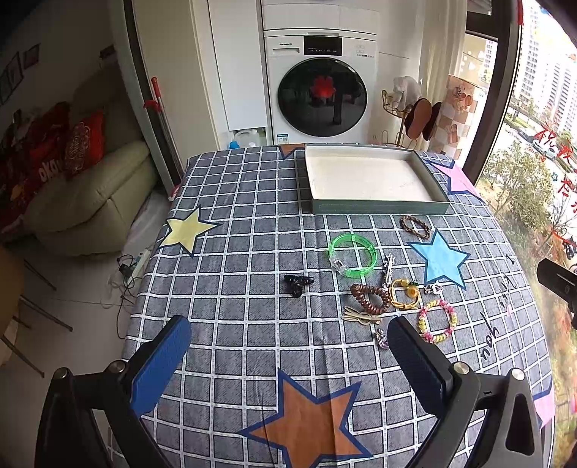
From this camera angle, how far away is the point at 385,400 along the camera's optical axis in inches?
8.54

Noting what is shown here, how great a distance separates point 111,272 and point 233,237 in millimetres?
1062

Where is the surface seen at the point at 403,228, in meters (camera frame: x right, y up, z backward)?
(0.213, 0.012, -0.398)

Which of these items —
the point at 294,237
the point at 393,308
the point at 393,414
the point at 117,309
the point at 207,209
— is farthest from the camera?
the point at 117,309

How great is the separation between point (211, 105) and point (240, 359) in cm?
106.1

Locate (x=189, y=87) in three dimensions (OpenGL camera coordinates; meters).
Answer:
(-0.427, 0.653, -0.815)

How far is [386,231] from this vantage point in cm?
39.4

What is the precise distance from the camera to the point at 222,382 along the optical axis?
24.4 cm

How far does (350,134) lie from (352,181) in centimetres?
100.7

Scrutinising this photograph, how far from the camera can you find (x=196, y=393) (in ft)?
0.762

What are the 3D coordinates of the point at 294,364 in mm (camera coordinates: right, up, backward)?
(8, -162, -259)

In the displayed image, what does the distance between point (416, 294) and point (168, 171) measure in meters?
1.268

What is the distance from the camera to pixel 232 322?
300 millimetres

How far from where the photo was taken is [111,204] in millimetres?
796

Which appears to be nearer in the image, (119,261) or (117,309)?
(117,309)

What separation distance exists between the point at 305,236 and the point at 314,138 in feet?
3.671

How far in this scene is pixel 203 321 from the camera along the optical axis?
0.301 m

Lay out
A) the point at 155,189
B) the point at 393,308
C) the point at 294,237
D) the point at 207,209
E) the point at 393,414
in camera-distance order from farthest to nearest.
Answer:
1. the point at 155,189
2. the point at 207,209
3. the point at 294,237
4. the point at 393,308
5. the point at 393,414

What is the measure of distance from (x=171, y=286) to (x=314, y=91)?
1.196 meters

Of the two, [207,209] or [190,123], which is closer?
[207,209]

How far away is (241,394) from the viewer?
0.766ft

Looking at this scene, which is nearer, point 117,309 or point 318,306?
point 318,306

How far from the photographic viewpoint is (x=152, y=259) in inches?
14.80
